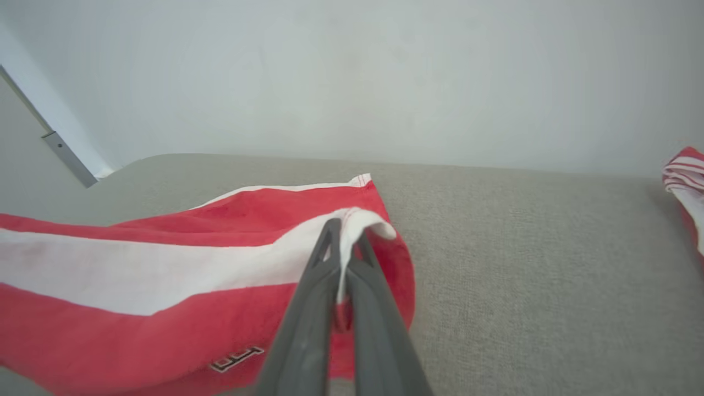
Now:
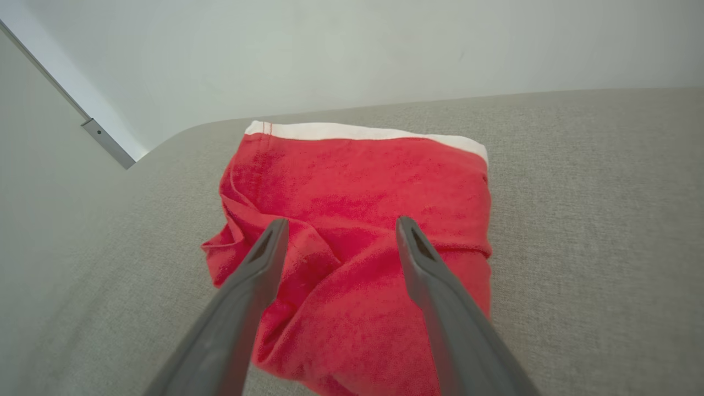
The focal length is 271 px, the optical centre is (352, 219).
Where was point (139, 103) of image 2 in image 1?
[105, 123]
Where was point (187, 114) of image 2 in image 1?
[154, 140]
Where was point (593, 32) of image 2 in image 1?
[520, 117]
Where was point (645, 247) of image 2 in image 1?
[506, 340]
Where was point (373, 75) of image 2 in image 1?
[333, 129]
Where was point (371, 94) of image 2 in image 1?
[331, 146]
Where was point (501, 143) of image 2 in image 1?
[418, 222]
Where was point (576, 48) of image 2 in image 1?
[506, 129]
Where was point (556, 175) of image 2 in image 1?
[453, 261]
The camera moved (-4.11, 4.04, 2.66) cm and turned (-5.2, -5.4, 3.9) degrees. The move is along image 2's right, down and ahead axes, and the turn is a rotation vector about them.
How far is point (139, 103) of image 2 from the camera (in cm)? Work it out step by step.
In image 1: (105, 123)
Lens distortion: too large to triangulate
Depth by eye ≈ 80.0 cm
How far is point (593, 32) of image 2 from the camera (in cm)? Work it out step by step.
In image 1: (520, 117)
Lens distortion: too large to triangulate
Depth by eye ≈ 35.0 cm
